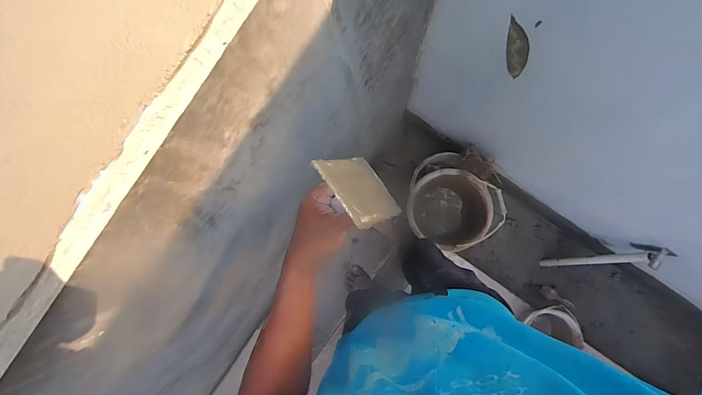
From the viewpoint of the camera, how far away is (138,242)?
0.366 meters

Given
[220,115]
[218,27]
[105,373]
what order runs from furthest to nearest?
[105,373] → [220,115] → [218,27]

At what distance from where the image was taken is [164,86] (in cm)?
23.8

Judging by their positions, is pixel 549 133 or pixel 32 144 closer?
pixel 32 144

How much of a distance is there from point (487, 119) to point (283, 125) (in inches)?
46.12

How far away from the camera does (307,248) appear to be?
443 mm

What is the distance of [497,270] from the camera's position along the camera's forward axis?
1.790 m

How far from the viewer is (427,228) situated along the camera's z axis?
1353mm

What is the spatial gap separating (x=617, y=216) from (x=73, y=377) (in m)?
1.572

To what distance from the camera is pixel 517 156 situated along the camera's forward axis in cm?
148.8

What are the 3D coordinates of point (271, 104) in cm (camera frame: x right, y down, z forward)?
(-9.8, -11.5, 43.8)

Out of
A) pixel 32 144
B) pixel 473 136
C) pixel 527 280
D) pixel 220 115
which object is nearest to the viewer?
pixel 32 144

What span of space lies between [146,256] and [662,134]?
133.0 centimetres

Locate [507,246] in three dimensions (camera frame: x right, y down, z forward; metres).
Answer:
(0.775, 0.244, 1.757)

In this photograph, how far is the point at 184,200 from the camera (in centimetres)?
39.7

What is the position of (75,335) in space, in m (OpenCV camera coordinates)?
(-0.284, 0.142, 0.367)

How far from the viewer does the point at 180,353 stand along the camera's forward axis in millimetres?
754

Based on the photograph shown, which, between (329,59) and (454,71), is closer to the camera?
(329,59)

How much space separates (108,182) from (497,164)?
5.099 ft

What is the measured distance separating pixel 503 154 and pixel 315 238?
130.3 cm

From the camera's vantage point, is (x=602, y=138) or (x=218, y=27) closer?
(x=218, y=27)

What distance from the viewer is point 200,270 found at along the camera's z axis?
0.559m

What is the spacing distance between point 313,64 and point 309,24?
0.265 ft
